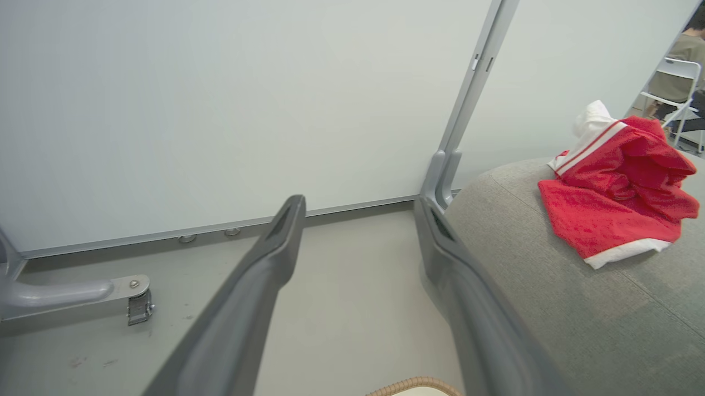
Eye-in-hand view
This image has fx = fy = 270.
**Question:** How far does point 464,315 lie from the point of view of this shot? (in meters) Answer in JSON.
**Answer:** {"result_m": 0.069}

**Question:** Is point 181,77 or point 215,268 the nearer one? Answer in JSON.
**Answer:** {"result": "point 181,77"}

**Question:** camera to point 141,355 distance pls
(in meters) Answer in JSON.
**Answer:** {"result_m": 0.454}

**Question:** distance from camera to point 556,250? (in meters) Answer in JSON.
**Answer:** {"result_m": 0.392}

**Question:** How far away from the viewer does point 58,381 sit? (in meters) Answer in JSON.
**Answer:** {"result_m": 0.398}

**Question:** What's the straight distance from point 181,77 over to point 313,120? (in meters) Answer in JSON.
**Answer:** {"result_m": 0.242}

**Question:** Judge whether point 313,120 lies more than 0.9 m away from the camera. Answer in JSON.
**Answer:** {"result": false}

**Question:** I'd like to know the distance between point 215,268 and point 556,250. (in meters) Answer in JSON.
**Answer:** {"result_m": 0.655}

